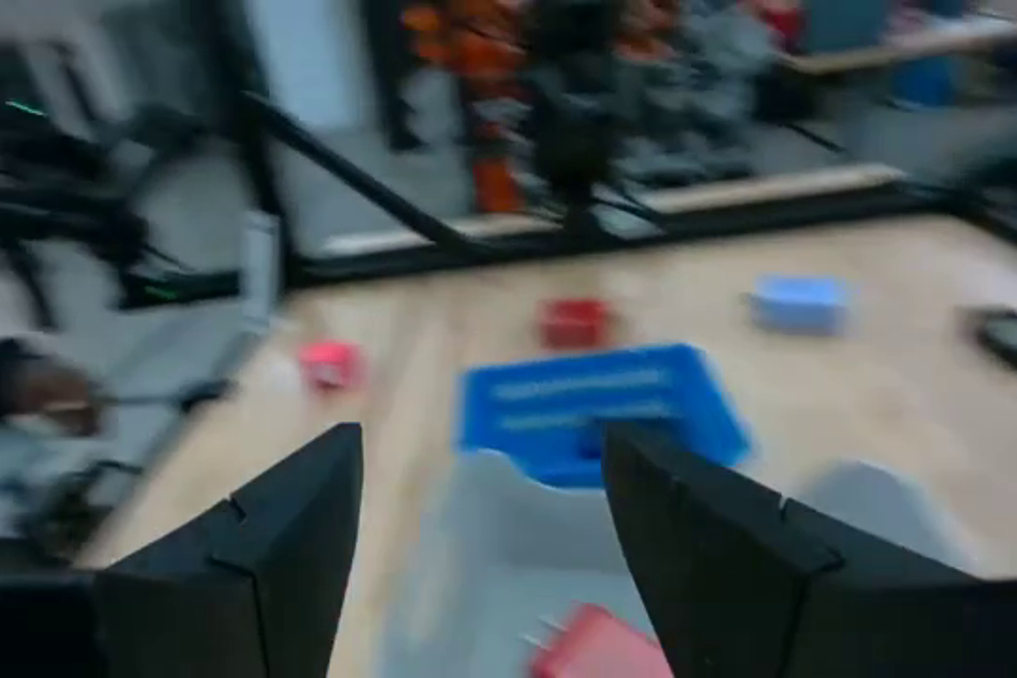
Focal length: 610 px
**Question:** Look at the blue basket at (530, 402): is the red block at (330, 358) to its left or its right in the photo?
**Answer:** Left

**Question:** Is the red block at (330, 358) wider than 3 cm across? Reply YES or NO.
**Answer:** YES

